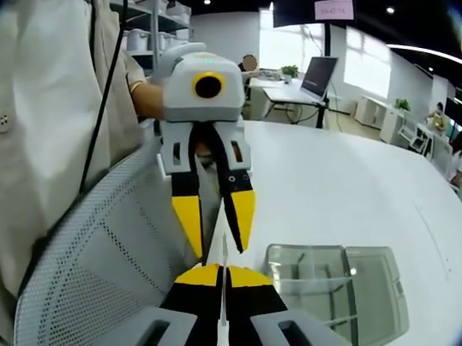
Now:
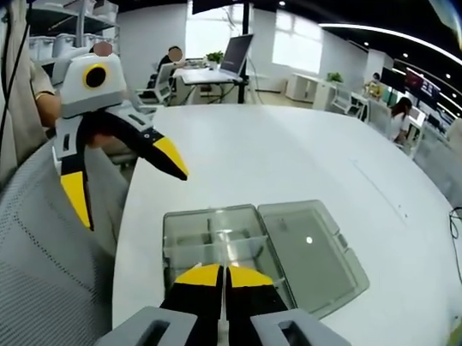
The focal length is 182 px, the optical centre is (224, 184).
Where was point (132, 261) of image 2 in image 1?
hidden
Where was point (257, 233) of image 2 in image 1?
[341, 273]
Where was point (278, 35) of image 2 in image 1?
[349, 53]
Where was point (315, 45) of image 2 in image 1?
[383, 67]
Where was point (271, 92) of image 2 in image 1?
[341, 113]
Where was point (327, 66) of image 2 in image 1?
[394, 91]
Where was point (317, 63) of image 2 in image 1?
[386, 87]
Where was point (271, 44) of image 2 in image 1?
[343, 63]
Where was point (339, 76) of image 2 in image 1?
[407, 104]
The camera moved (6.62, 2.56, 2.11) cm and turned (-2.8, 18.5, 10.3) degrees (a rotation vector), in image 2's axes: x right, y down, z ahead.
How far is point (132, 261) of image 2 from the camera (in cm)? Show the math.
Same point in image 1: hidden, so can't triangulate
Depth ≈ 20.3 cm
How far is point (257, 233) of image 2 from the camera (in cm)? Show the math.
Same point in image 1: (341, 273)
Lens distortion: too large to triangulate
Depth ≈ 22.3 cm
